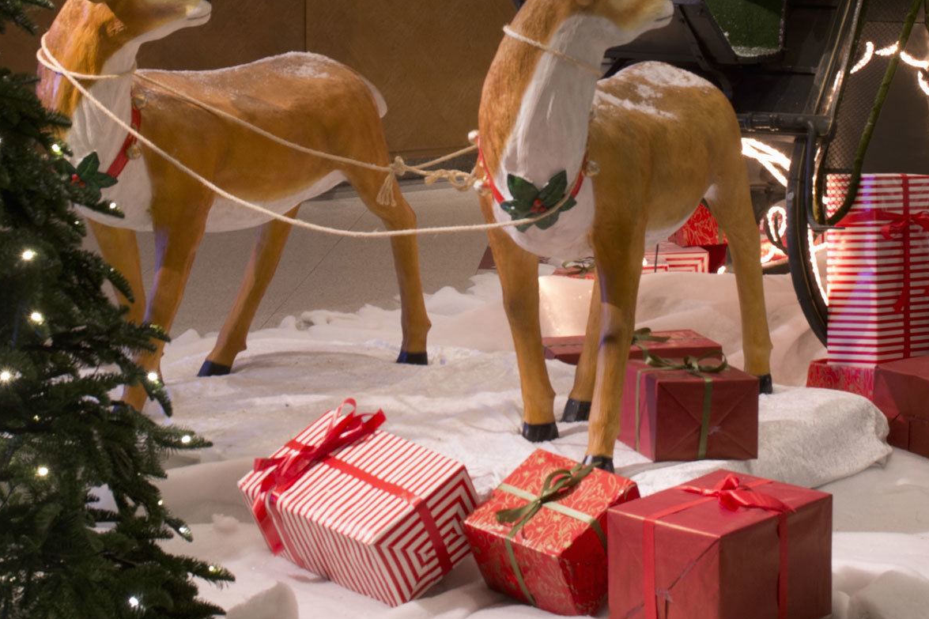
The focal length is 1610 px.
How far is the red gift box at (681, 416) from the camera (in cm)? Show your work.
Endpoints: (620, 410), (758, 410)
True size ≈ 29.6 cm
Apparent size = 758 - 620 = 138 px
Distance = focal length · true size / apparent size = 1610 · 29.6 / 138 = 345.3 cm
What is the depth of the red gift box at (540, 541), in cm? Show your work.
Endpoints: (463, 524), (607, 573)
True size ≈ 27.3 cm
Apparent size = √((607 - 463)² + (573 - 524)²) = 152 px
Distance = focal length · true size / apparent size = 1610 · 27.3 / 152 = 289.2 cm
